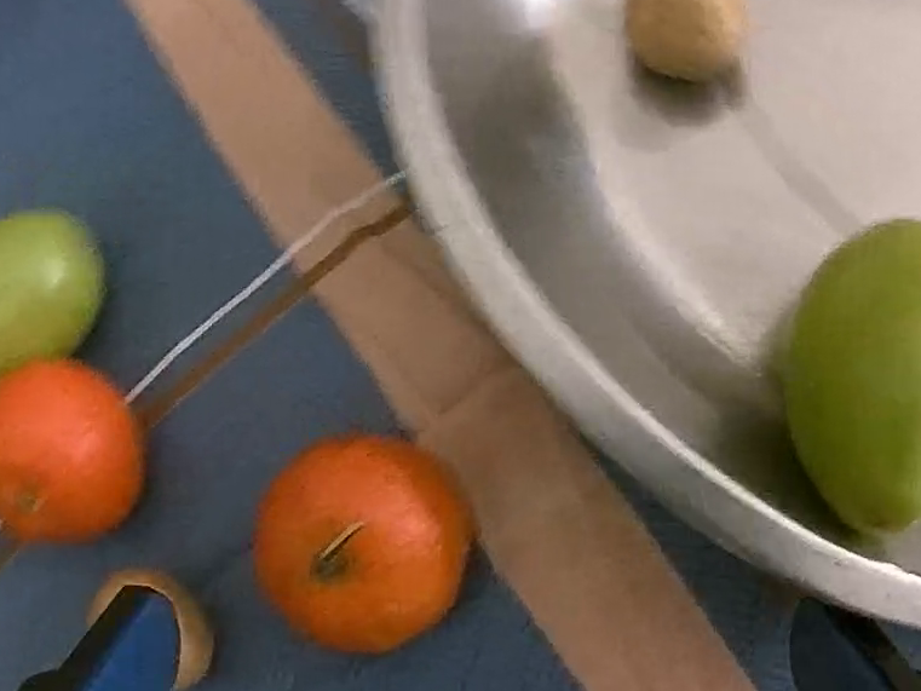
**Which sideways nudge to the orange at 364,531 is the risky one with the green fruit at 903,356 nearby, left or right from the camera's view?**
right

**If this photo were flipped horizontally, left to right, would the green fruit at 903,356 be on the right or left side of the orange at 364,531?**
left

